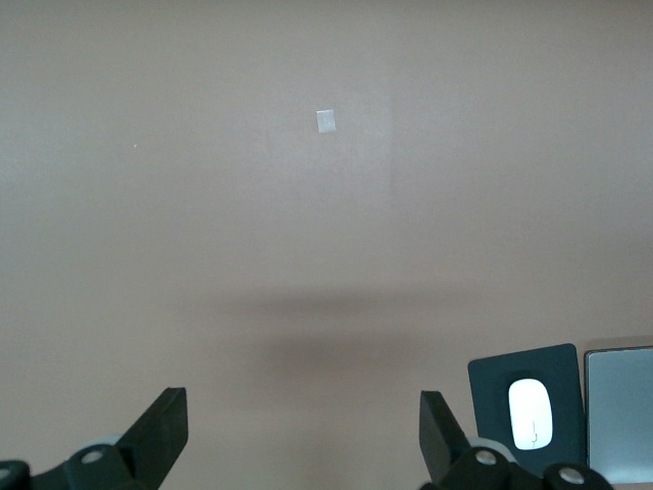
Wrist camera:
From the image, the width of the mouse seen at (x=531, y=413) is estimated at 2 in.
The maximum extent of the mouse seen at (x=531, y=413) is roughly 4 in.
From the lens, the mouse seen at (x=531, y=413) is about 23 in away.
